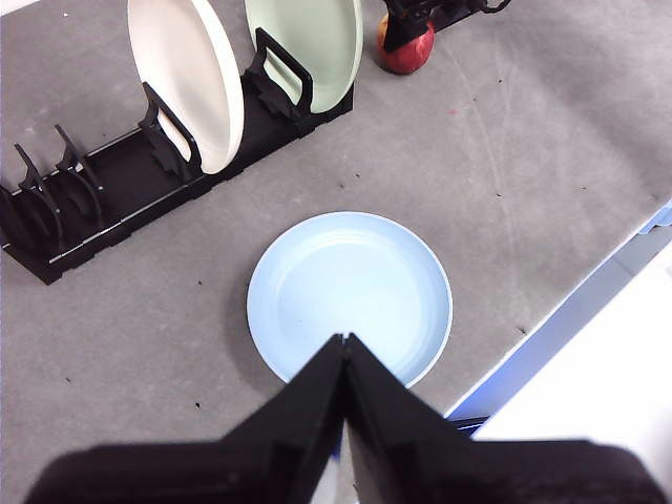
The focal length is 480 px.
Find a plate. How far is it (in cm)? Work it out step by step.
Pixel: (347, 272)
Edges: (248, 293), (451, 302)
Apparent size = √((451 - 248)² + (302 - 293)²) = 203 px
Real size ≈ 20.0 cm
Distance = focal length · real size / apparent size = 480 · 20.0 / 203 = 47.3 cm
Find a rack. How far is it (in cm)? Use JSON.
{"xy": [64, 215], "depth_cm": 50.8}
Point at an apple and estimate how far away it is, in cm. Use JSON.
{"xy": [404, 60], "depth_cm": 61.1}
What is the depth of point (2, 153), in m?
0.559
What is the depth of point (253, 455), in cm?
5.6
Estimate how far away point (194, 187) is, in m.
0.529
